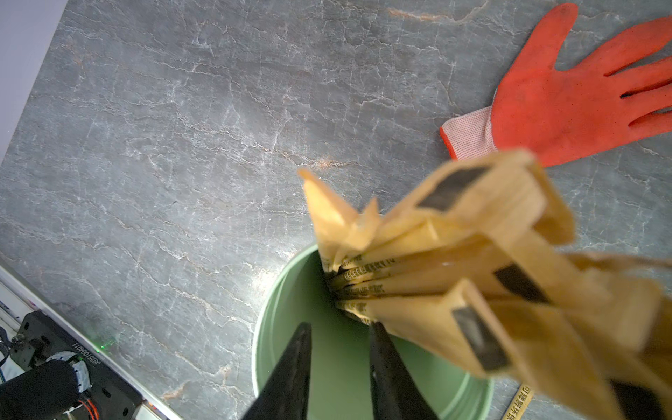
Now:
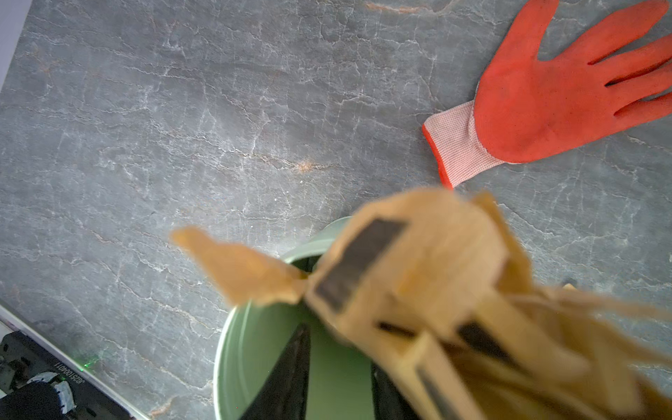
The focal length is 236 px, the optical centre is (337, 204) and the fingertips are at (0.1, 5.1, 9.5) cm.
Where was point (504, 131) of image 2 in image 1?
[520, 136]
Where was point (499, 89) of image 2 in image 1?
[517, 96]
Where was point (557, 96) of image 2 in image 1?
[573, 105]
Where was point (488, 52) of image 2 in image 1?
[506, 60]
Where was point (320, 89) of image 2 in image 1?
[342, 90]
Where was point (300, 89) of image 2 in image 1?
[322, 89]
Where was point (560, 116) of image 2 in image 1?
[575, 124]
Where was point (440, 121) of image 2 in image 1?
[458, 125]
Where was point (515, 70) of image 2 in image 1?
[532, 79]
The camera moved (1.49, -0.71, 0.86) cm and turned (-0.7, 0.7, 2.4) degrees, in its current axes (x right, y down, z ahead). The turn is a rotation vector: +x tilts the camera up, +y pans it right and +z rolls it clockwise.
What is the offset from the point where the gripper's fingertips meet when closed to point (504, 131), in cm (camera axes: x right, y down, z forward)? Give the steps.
Match in image 1: (520, 136)
Lens distortion: small
Corrected for the turn = (520, 136) rotated by (0.7, -0.7, -2.4) degrees = (513, 126)
Shift in x = 513 - 504 = 9 px, too small to triangulate
Depth ≈ 21.6 cm
Right of the camera ≈ 15.3 cm
Down from the camera ≈ -6.2 cm
From the fingertips = (right, down, depth) - fingertips = (15.3, -6.2, 21.6) - (0.1, 5.1, 9.5) = (15.2, -11.3, 12.1) cm
Between the fingers? no
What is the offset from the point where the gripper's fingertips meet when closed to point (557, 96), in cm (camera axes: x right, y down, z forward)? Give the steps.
Match in image 1: (573, 105)
Lens distortion: small
Corrected for the turn = (573, 105) rotated by (0.7, -0.7, -2.4) degrees = (564, 93)
Shift in x = 564 - 557 = 7 px, too small to triangulate
Depth ≈ 20.9 cm
Right of the camera ≈ 19.6 cm
Down from the camera ≈ -8.9 cm
From the fingertips = (right, down, depth) - fingertips = (19.6, -8.9, 20.9) - (0.1, 5.1, 9.5) = (19.5, -14.0, 11.4) cm
Between the fingers? no
